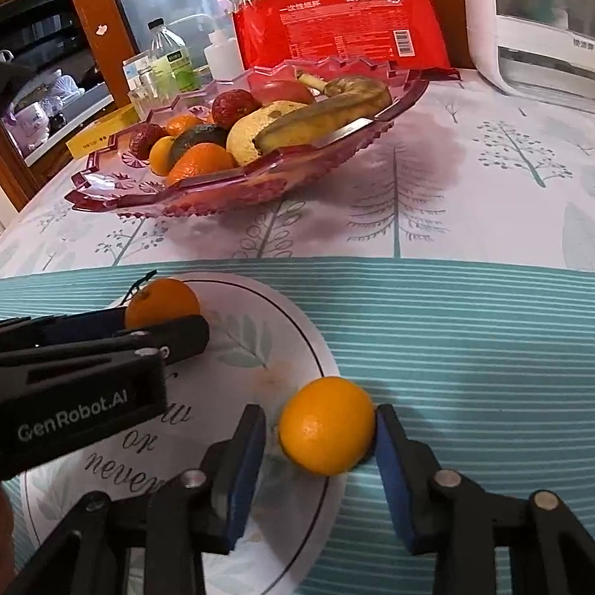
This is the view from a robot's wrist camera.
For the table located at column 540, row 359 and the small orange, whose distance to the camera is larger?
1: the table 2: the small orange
1: the table

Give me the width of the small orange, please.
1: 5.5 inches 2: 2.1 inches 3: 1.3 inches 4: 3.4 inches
3: 1.3 inches

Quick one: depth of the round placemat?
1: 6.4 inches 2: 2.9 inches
1: 6.4 inches

